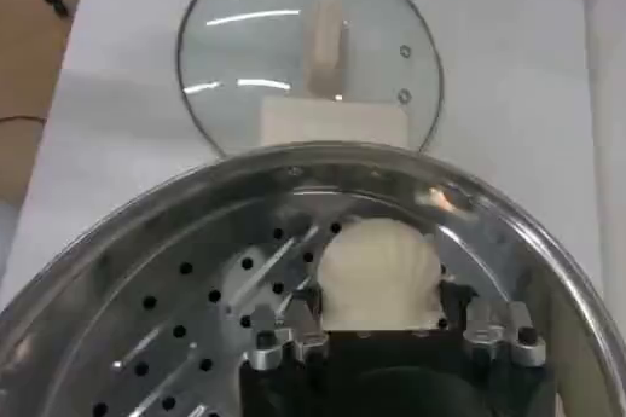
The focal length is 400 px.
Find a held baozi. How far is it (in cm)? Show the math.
Pixel: (380, 272)
Edges: (317, 274), (441, 274)
Apparent size = 441 - 317 = 124 px
Actual size ~ 6.1 cm
Distance = focal length * actual size / apparent size = 400 * 6.1 / 124 = 19.7 cm
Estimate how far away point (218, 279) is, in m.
0.224
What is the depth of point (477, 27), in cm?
49.2
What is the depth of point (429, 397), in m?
0.109
